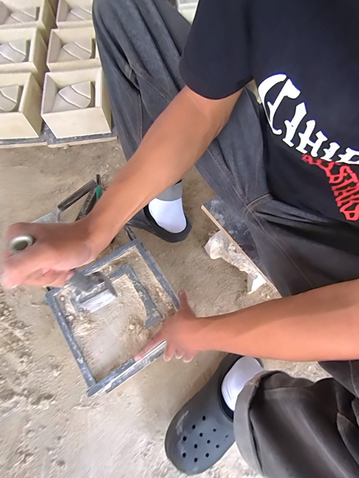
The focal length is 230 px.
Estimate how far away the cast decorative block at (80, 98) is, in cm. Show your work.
Edges: (76, 70), (76, 137)
Real size ~ 24.4 cm
Size in the image = 137 - 70 = 67 px
Depth = focal length * real size / size in the image = 230 * 24.4 / 67 = 83.8 cm
